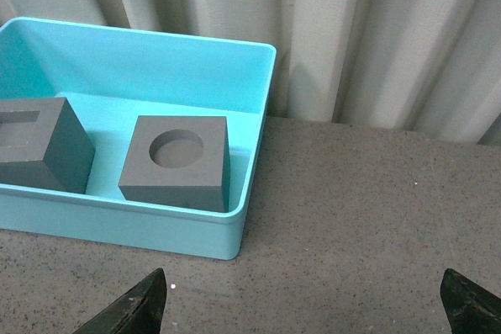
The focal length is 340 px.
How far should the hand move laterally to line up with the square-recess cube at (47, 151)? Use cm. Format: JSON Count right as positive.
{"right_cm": -21.4}
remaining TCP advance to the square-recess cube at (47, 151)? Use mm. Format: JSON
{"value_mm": 212}
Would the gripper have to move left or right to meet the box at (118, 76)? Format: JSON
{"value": "left"}
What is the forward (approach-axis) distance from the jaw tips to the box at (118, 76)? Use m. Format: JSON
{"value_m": 0.383}
